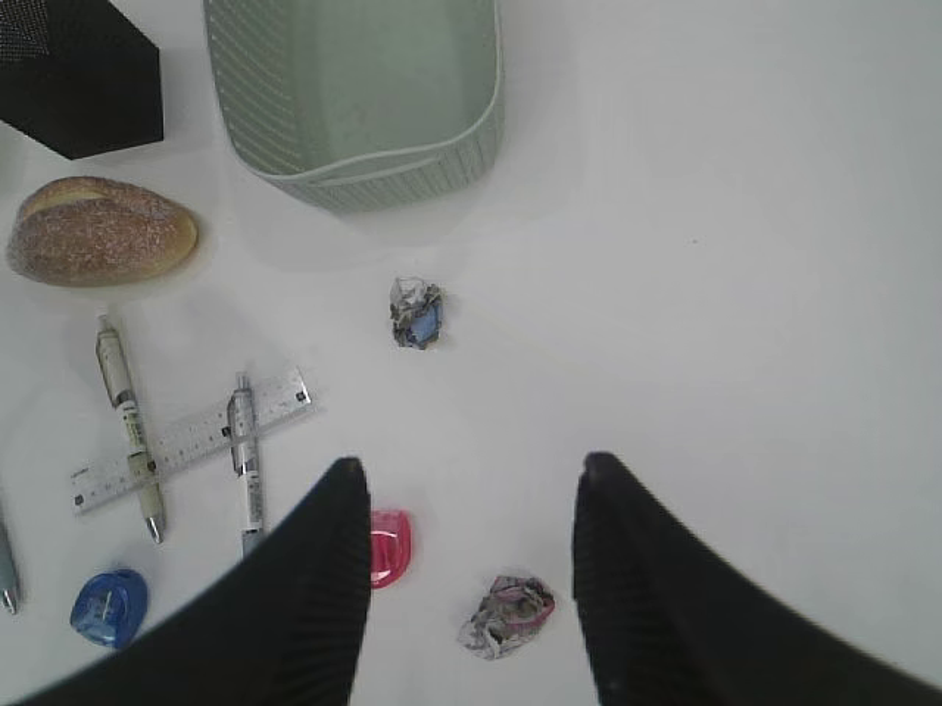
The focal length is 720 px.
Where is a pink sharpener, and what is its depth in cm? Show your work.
Position in the image: (389, 546)
Edge pixels: (392, 509), (392, 583)
Size in the image = 583 - 509 = 74 px
Actual size ~ 3.9 cm
Depth = focal length * actual size / size in the image = 720 * 3.9 / 74 = 37.9 cm
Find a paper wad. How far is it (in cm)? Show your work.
Position in the image: (505, 614)
Edge pixels: (482, 656), (535, 578)
Size in the image = sqrt((535 - 482)**2 + (656 - 578)**2) = 94 px
Actual size ~ 5.0 cm
Depth = focal length * actual size / size in the image = 720 * 5.0 / 94 = 38.3 cm
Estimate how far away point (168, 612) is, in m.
0.433
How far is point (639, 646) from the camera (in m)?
0.084
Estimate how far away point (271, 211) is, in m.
0.473
